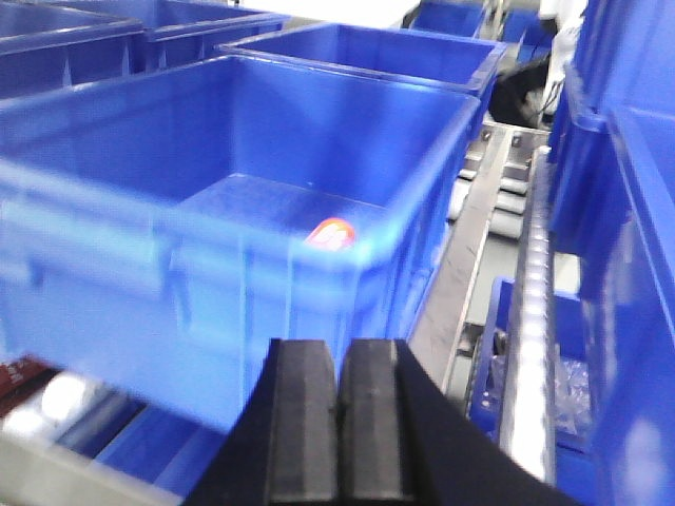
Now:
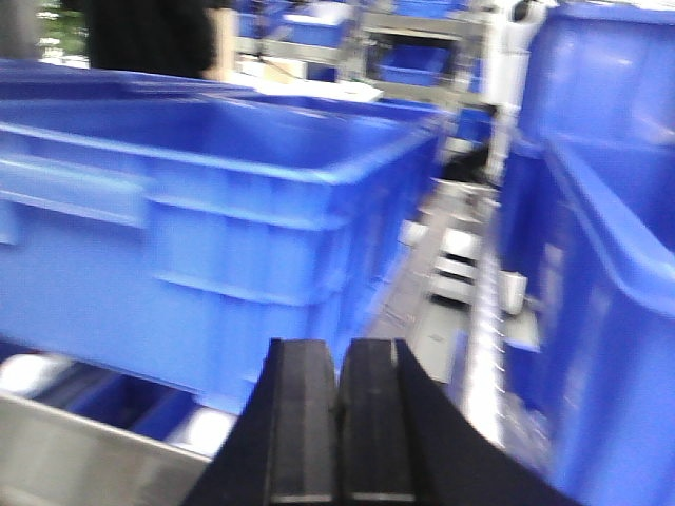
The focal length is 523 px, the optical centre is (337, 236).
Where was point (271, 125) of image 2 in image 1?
[304, 85]
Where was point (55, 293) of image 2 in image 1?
[81, 331]
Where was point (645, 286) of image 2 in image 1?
out of view
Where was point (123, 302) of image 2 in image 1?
[150, 347]
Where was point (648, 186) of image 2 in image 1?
out of view
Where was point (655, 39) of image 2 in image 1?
out of view
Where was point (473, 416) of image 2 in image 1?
[513, 453]
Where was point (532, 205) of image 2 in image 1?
[591, 182]
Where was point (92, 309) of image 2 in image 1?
[119, 349]
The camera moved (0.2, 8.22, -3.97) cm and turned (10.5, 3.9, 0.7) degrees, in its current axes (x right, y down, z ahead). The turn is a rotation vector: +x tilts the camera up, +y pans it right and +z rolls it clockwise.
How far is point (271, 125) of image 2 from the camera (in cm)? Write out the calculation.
In image 1: (304, 85)
Lens distortion: small
With the camera's turn undone = (304, 85) rotated by (-10.5, -3.9, -0.7) degrees = (269, 185)
Shift in y = 185 - 125 = 60 px
Pixels from centre = 185 - 236 = -51 px
Depth = (focal length * move down - pixels from centre * move ahead) / shift = (523 * 8.22 - (-51) * (-3.97)) / 60 = (4299.06 - 202.47) / 60 = 4096.59 / 60 = 68.3 cm
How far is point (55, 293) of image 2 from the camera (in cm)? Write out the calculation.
In image 1: (81, 331)
Lens distortion: small
With the camera's turn undone = (81, 331) rotated by (-10.5, -3.9, -0.7) degrees = (22, 444)
Shift in y = 444 - 293 = 151 px
Pixels from centre = 444 - 236 = 208 px
Depth = (focal length * move down - pixels from centre * move ahead) / shift = (523 * 8.22 - 208 * (-3.97)) / 151 = (4299.06 - (-825.76)) / 151 = 5124.82 / 151 = 33.9 cm
